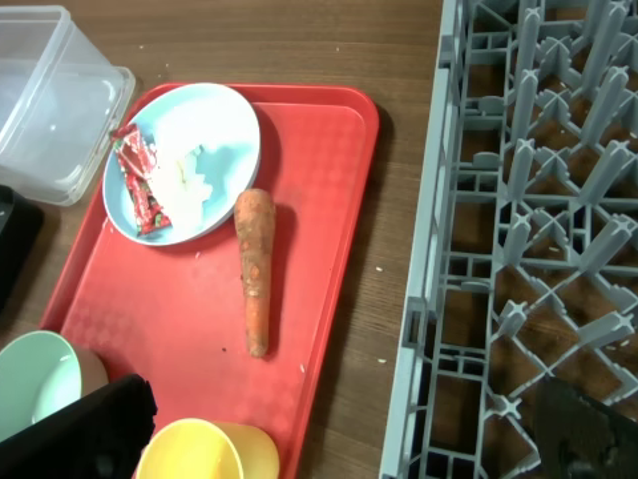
Scanning the camera image from right to left, does the carrot show up earlier than the gripper? no
If the carrot switched sides relative to the gripper, would it end up on the camera's left? no
Moving the bowl near x=44, y=373 which way, left or right, would make it less off-centre in the picture? right
